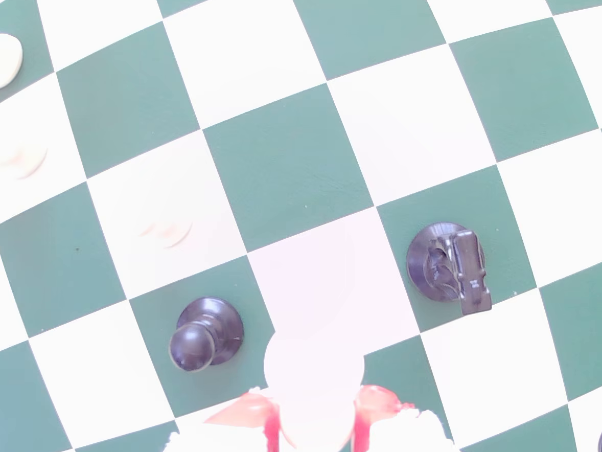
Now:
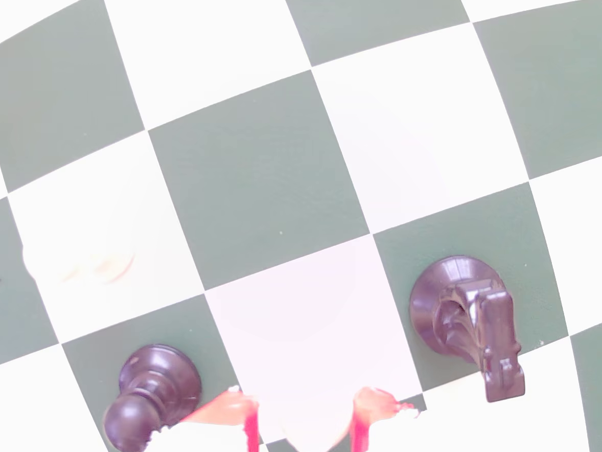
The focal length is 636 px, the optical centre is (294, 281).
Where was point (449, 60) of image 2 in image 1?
[431, 73]
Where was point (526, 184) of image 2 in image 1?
[494, 166]
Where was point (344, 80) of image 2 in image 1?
[353, 90]
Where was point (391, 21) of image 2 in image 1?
[386, 46]
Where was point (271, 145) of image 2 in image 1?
[297, 140]
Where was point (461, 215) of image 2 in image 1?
[444, 191]
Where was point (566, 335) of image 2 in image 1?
[535, 287]
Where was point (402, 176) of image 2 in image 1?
[398, 162]
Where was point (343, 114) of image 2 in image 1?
[351, 116]
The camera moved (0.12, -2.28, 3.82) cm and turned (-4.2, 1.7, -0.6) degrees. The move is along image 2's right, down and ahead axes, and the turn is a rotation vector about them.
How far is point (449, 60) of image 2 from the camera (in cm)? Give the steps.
In image 1: (431, 73)
Lens distortion: too large to triangulate
Estimated depth ≈ 12.6 cm
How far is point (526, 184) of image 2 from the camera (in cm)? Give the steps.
In image 1: (494, 166)
Lens distortion: too large to triangulate
Estimated depth ≈ 13.0 cm
